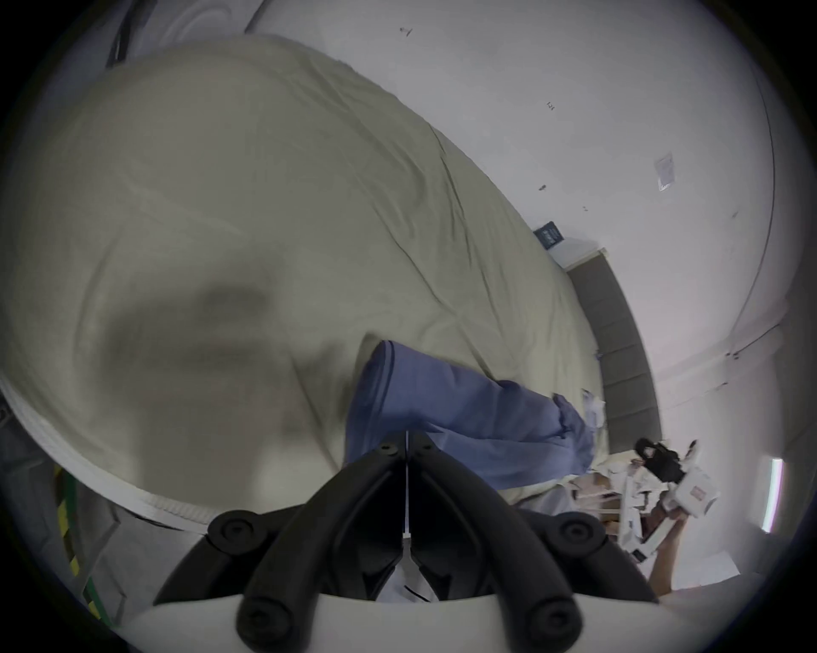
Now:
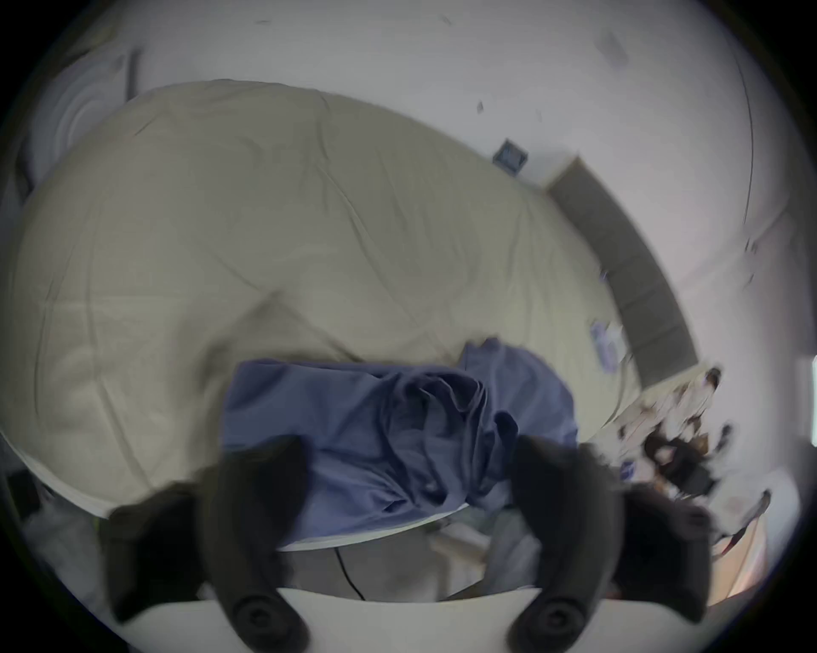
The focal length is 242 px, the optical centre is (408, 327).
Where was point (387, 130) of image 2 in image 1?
[470, 183]
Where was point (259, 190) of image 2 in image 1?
[413, 212]
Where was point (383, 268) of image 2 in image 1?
[491, 321]
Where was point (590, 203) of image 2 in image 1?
[605, 290]
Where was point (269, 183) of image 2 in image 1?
[418, 209]
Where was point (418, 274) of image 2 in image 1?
[506, 332]
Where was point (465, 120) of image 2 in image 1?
[525, 191]
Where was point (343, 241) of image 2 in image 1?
[471, 290]
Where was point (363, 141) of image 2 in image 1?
[462, 191]
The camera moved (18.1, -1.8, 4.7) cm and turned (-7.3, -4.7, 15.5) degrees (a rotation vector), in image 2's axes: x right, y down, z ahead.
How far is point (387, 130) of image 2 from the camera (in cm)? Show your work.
In image 1: (470, 183)
Lens distortion: too large to triangulate
Estimated depth ≈ 58.0 cm
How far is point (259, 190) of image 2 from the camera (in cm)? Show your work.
In image 1: (413, 212)
Lens distortion: too large to triangulate
Estimated depth ≈ 24.9 cm
